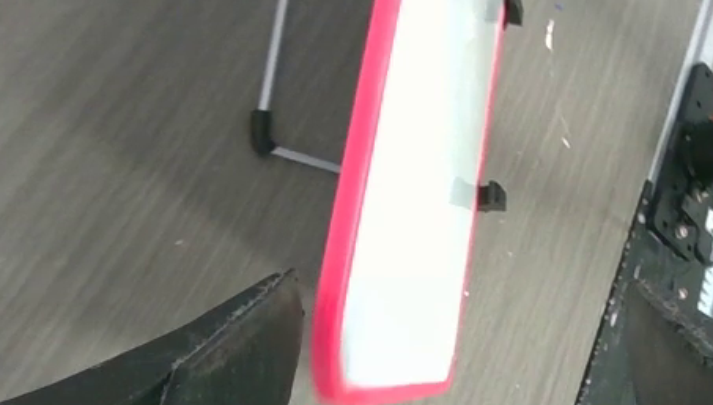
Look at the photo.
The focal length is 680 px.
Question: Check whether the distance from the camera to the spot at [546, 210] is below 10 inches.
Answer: no

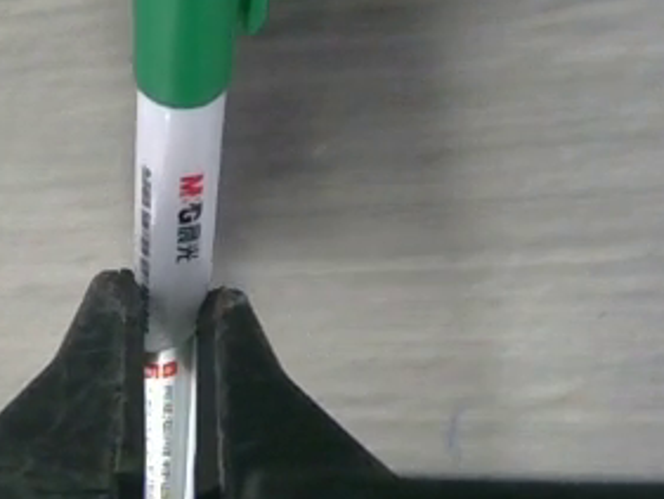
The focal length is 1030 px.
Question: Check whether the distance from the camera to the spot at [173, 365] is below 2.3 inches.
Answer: no

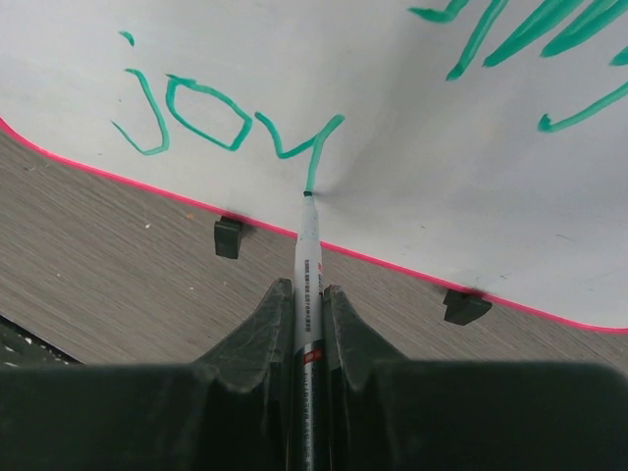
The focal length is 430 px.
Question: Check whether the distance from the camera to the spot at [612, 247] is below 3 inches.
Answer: no

